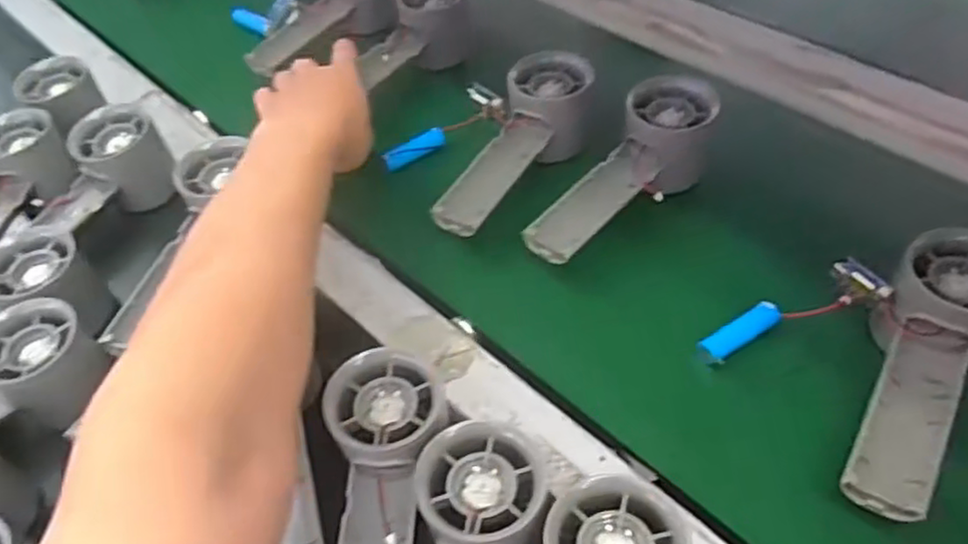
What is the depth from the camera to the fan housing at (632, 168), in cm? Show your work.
Edge pixels: (704, 80), (562, 264)
Physical span across the view ~ 15.4 cm
Span in the image = sqrt((704 - 562)**2 + (264 - 80)**2) = 232 px
Focal length ~ 700 px
Depth = focal length * physical span / span in the image = 700 * 15.4 / 232 = 46.5 cm
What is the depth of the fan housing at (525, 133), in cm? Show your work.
Edge pixels: (573, 52), (468, 237)
Physical span across the view ~ 14.6 cm
Span in the image = sqrt((573 - 468)**2 + (237 - 52)**2) = 213 px
Depth = focal length * physical span / span in the image = 700 * 14.6 / 213 = 48.0 cm
